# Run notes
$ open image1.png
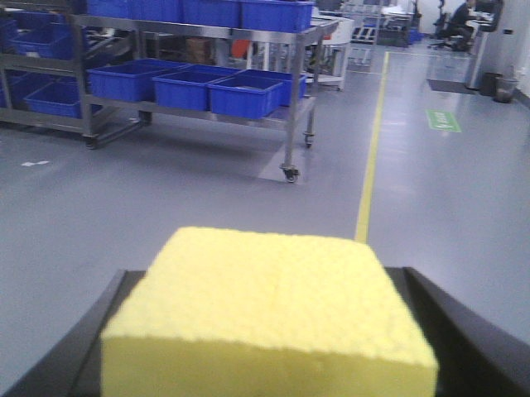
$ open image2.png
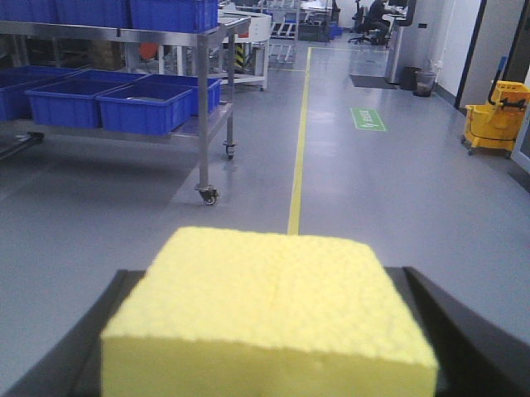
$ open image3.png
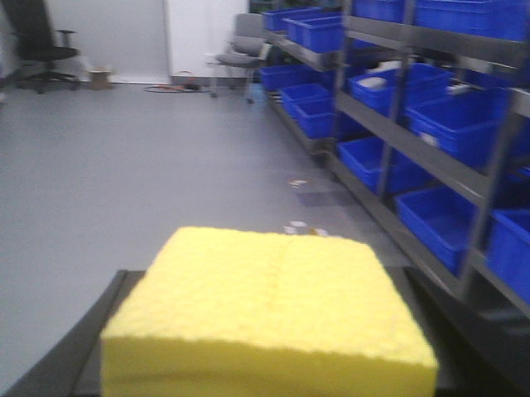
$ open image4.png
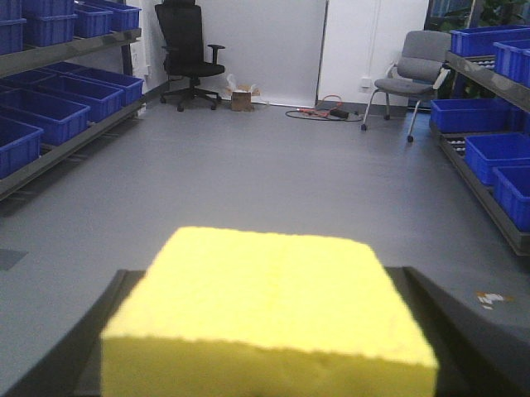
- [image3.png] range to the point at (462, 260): 152 cm
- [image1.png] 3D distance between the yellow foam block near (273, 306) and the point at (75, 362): 4 cm
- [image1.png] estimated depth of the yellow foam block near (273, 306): 8 cm
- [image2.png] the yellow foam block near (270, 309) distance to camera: 8 cm
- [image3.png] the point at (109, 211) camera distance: 203 cm
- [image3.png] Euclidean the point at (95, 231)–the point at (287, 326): 197 cm
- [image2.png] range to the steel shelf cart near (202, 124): 198 cm
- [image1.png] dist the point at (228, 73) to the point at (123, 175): 109 cm
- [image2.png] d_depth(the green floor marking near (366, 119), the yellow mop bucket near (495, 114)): 90 cm
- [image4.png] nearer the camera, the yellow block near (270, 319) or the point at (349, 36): the yellow block near (270, 319)
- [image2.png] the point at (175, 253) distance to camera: 10 cm
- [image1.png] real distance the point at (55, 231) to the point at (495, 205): 231 cm
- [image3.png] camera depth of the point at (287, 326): 7 cm
